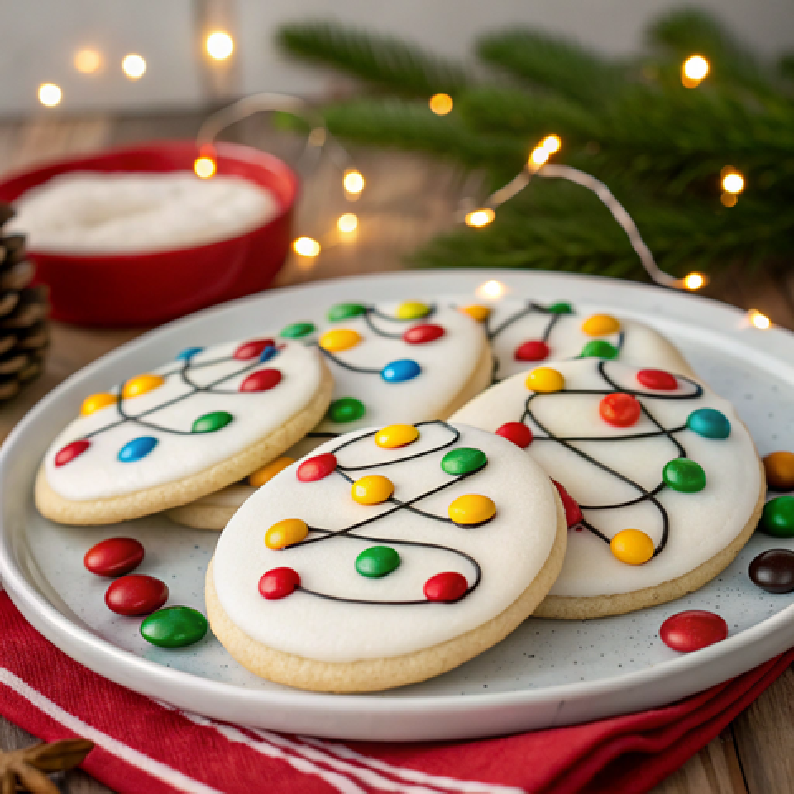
how far away is the red candy at (x=692, y=631) from the camera in this shot
Answer: 26.3 centimetres
The decorated sugar cookie at (x=386, y=558) is how far from the camera?
Answer: 26.8 centimetres
In this picture, how far from the camera is the yellow candy at (x=472, y=510)?
Answer: 27.4 centimetres
Need to know the nearer one: the spot at pixel (x=515, y=665) or the spot at pixel (x=670, y=396).
Answer: the spot at pixel (x=515, y=665)
which of the spot at pixel (x=789, y=141) and the green candy at (x=174, y=627) does the camera see from farther away
Answer: the spot at pixel (x=789, y=141)
How much distance separates the camera from the spot at pixel (x=669, y=472)?
Answer: 29.1 centimetres
